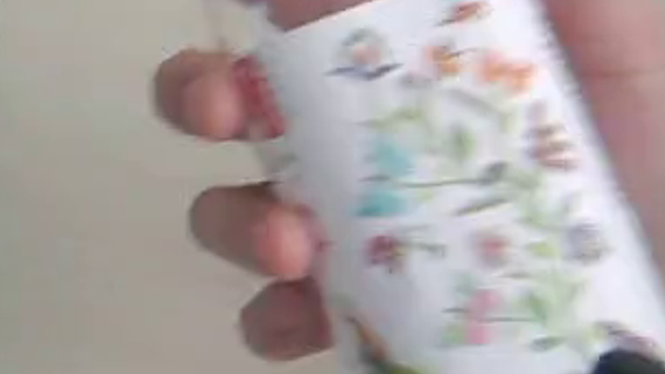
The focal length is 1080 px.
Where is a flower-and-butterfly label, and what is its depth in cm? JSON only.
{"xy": [486, 265], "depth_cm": 17.3}
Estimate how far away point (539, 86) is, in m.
0.181
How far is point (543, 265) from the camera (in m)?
0.173
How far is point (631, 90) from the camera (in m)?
0.213
